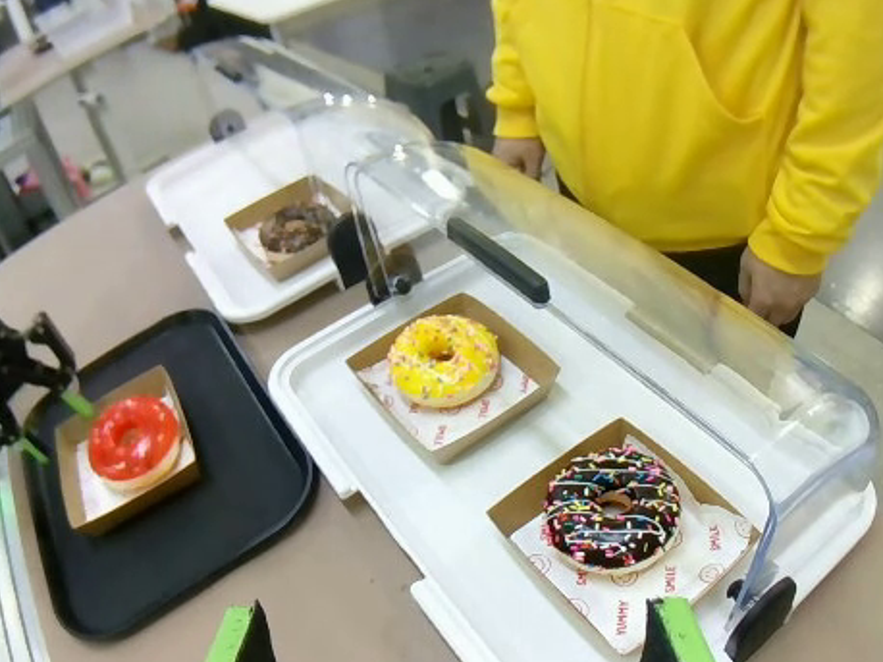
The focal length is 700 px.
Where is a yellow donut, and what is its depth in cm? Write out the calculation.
Pixel: (444, 358)
Endpoints: (388, 360), (498, 360)
Span in pixels = 498 - 388 = 110 px
Actual span ≈ 9.3 cm
Distance = focal length · actual span / span in pixels = 700 · 9.3 / 110 = 59.2 cm
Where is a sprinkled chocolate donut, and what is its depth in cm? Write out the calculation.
Pixel: (614, 502)
Endpoints: (544, 509), (679, 509)
Span in pixels = 679 - 544 = 135 px
Actual span ≈ 9.2 cm
Distance = focal length · actual span / span in pixels = 700 · 9.2 / 135 = 47.7 cm
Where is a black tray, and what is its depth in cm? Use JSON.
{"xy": [118, 579], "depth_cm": 51.4}
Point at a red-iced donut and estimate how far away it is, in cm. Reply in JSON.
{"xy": [135, 435], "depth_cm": 57.5}
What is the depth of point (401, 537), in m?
0.492
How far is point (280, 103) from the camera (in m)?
0.648
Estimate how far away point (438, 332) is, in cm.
59.7
